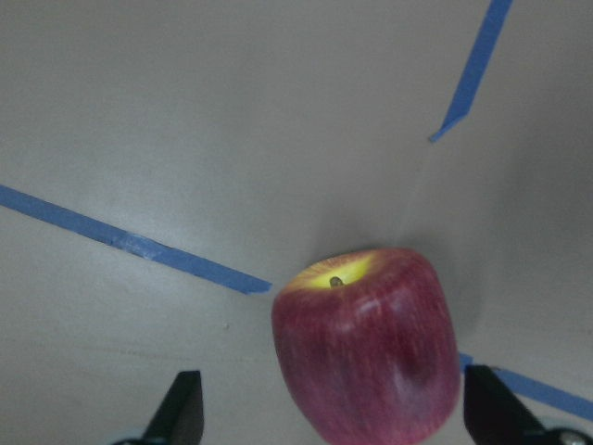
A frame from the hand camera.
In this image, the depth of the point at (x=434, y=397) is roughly 15.6 cm.
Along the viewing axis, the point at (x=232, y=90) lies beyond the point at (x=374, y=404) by 5.9 cm.
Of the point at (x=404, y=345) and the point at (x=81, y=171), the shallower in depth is the point at (x=404, y=345).
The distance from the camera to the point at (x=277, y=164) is 21.4 cm.
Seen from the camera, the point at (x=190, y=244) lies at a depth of 21.8 cm.
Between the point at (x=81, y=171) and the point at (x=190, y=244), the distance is 6.6 cm.
